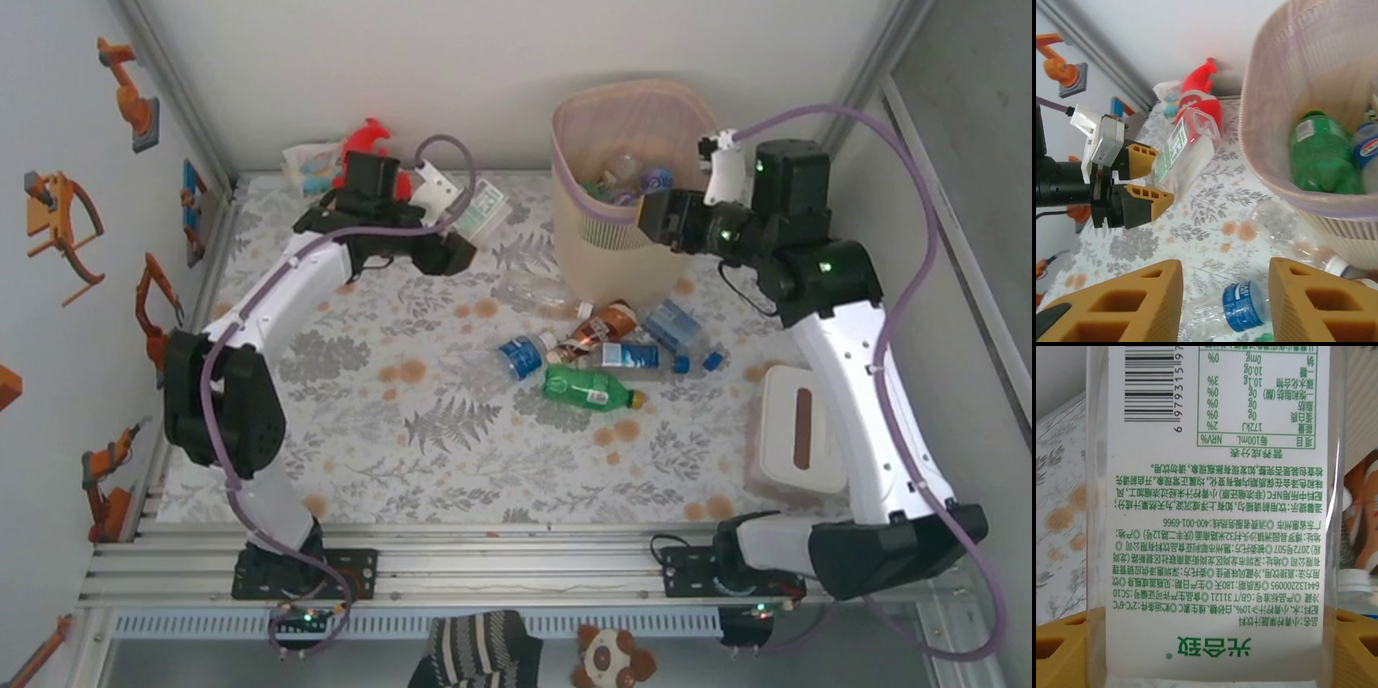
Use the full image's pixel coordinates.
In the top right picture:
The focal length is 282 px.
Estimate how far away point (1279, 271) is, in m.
0.08
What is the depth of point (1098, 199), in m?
0.33
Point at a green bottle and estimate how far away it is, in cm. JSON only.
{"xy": [1320, 153], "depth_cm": 26.2}
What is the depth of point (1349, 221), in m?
0.20
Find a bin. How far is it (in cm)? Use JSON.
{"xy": [1259, 142], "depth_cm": 24.5}
